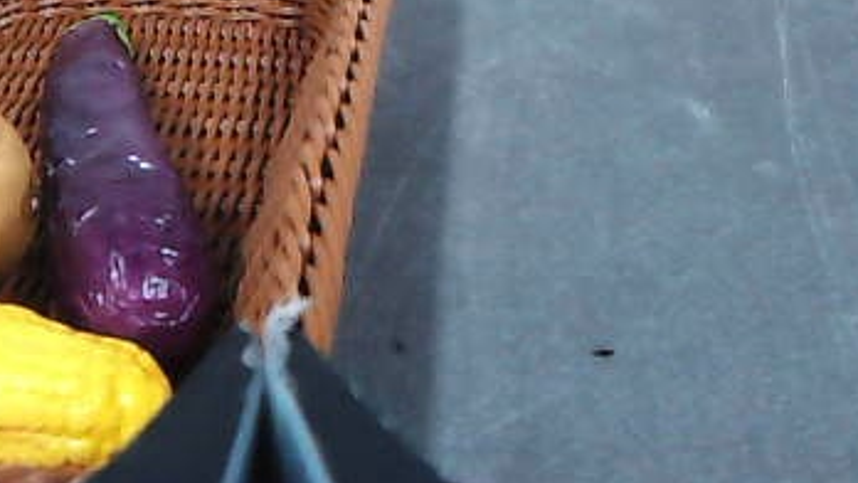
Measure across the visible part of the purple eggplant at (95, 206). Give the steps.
Actual span ≈ 3.5 cm
Opposite edges: (43, 219), (184, 184)
Apparent span = √((184 - 43)² + (219 - 184)²) = 145 px
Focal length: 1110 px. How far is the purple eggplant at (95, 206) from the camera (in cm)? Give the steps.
Distance = focal length × actual span / apparent span = 1110 × 3.5 / 145 = 26.8 cm
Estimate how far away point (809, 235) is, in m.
0.32
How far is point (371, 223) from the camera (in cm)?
33.6
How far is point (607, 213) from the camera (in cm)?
33.3
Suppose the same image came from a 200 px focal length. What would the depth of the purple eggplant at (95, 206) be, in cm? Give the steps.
Distance = focal length × actual span / apparent span = 200 × 3.5 / 145 = 4.8 cm
